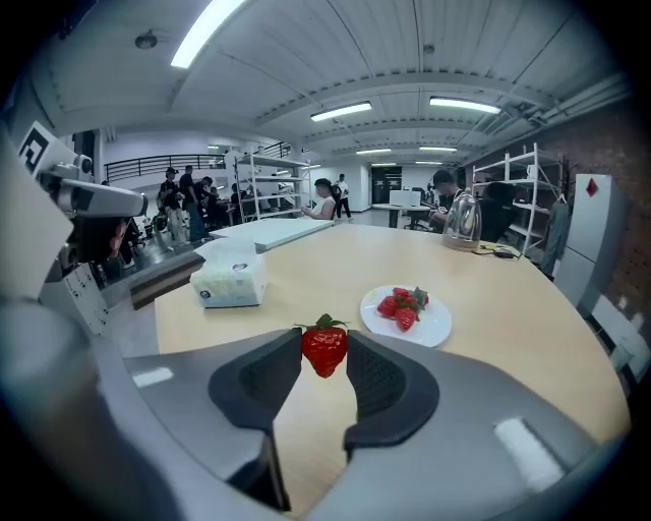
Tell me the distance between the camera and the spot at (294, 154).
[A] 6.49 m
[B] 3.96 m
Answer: [B] 3.96 m
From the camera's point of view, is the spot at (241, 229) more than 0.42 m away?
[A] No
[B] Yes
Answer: [B] Yes
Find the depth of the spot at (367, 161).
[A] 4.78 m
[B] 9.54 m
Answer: [A] 4.78 m
